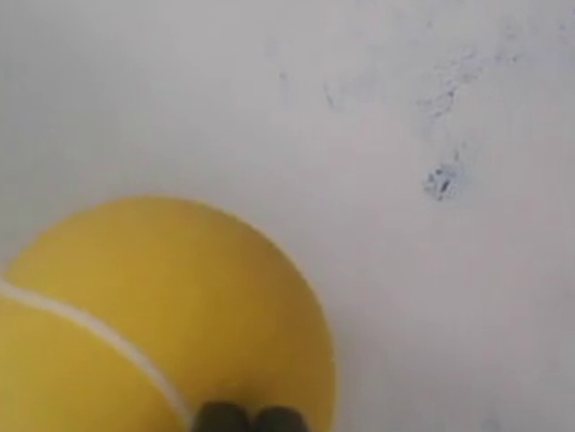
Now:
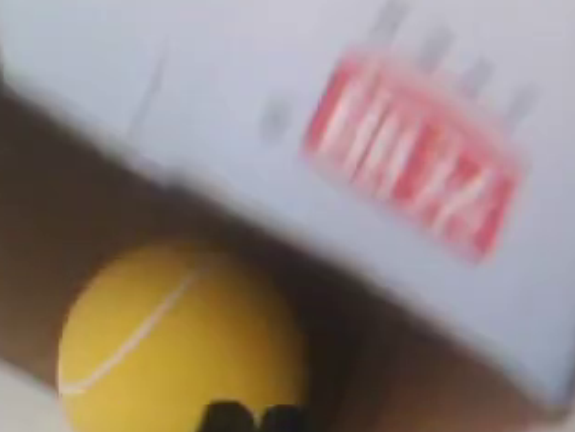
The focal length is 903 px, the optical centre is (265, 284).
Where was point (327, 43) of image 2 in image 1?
out of view
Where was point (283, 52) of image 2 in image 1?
out of view
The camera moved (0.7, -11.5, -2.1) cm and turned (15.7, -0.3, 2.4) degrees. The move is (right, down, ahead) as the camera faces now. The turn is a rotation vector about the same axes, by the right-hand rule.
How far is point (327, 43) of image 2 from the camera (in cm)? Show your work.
Same point in image 1: out of view, so can't triangulate
Estimated depth ≈ 13.7 cm
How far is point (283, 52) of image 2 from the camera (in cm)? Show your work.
Same point in image 1: out of view, so can't triangulate
Estimated depth ≈ 13.4 cm
